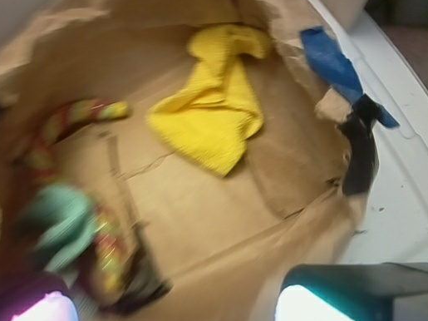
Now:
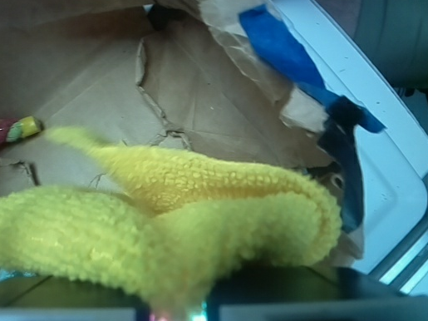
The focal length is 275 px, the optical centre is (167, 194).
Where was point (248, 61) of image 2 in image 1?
[302, 69]
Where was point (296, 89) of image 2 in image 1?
[331, 89]
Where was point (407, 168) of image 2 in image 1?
out of view
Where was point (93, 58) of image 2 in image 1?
[181, 62]
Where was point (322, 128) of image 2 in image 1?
[344, 119]
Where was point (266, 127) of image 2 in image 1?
[320, 142]
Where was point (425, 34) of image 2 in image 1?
out of view
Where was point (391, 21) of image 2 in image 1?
out of view
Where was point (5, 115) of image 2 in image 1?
[104, 95]
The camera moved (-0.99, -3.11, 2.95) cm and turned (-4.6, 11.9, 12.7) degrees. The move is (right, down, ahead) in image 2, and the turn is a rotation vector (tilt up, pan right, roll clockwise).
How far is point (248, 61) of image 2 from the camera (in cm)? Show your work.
Same point in image 1: (302, 69)
Lens distortion: too large to triangulate
Depth: about 11.0 cm
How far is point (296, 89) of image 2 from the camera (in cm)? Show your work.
Same point in image 1: (331, 89)
Lens distortion: too large to triangulate
Depth: about 9.4 cm
